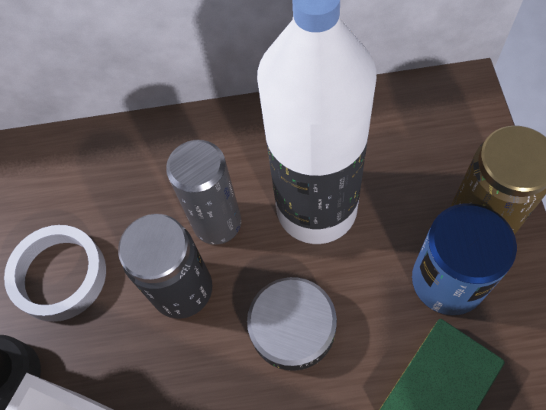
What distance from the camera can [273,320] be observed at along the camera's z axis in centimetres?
57.4

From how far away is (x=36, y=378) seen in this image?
18.93 inches

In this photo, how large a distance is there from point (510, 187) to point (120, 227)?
0.40 metres

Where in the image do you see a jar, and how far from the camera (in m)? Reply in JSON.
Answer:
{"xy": [166, 266], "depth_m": 0.506}

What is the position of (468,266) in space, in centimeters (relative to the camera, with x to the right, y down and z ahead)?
(16.3, 5.1, 50.6)

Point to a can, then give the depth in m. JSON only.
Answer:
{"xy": [292, 324], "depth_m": 0.571}

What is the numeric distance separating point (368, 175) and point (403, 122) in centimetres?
8.1

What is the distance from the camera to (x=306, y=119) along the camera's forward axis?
1.409 ft

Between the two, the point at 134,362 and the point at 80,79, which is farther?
the point at 80,79

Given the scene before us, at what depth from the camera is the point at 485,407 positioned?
1.843ft

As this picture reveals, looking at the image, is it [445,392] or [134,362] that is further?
[134,362]

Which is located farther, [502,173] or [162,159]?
[162,159]

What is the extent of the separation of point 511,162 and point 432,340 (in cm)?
17.8

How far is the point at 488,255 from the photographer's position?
509 millimetres

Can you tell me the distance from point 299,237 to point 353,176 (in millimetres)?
127

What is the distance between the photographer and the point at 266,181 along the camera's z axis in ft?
2.22

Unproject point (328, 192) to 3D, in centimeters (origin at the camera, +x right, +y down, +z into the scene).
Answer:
(4.9, -1.1, 53.1)

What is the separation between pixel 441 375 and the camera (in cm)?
55.2

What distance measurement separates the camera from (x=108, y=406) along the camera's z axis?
585mm
